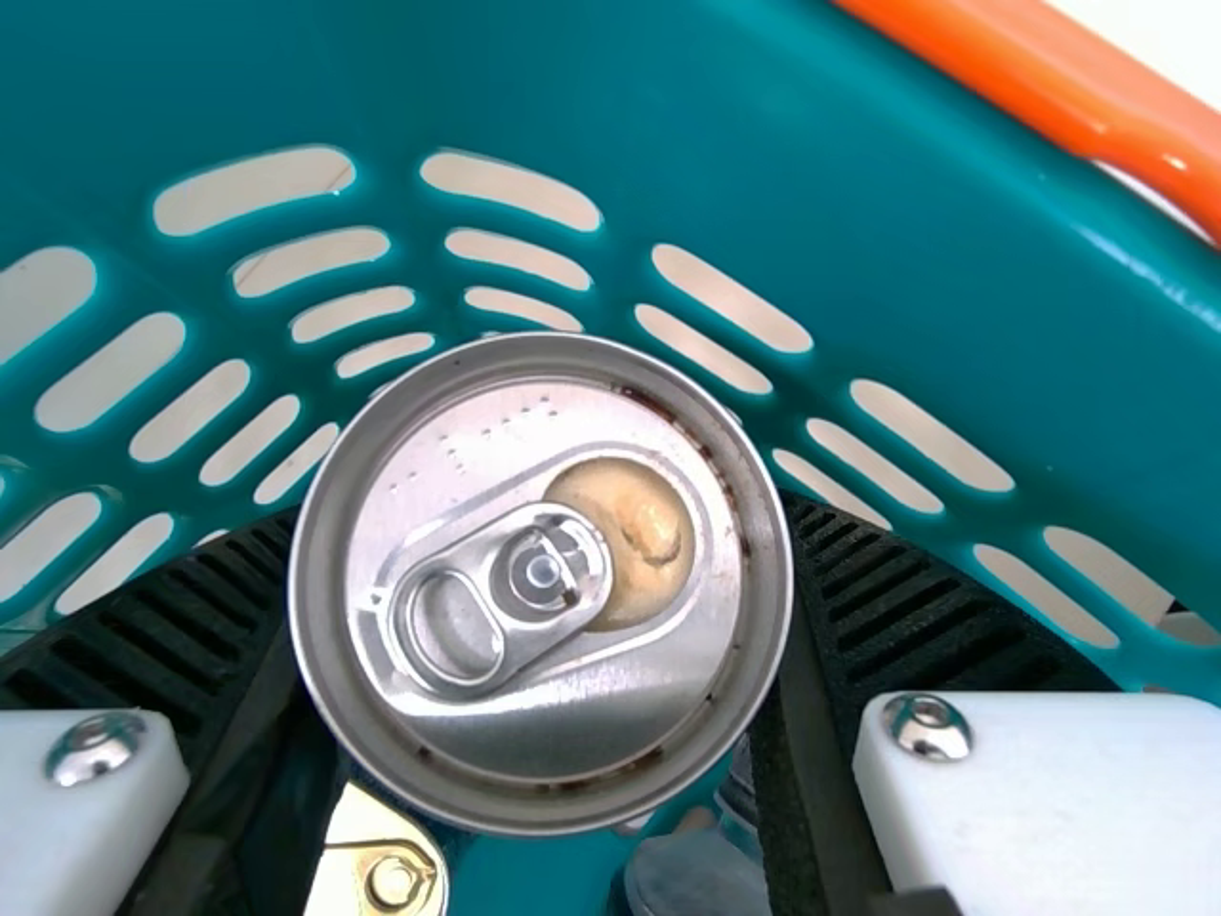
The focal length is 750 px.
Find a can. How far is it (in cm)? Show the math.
Location: (540, 577)
Edges: (289, 584), (790, 584)
Span in the image = 790 - 289 = 501 px
Real span ≈ 5.9 cm
Distance = focal length * real span / span in the image = 750 * 5.9 / 501 = 8.8 cm
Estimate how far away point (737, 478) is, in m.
0.10
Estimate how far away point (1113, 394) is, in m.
0.08
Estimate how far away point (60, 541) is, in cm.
11.2
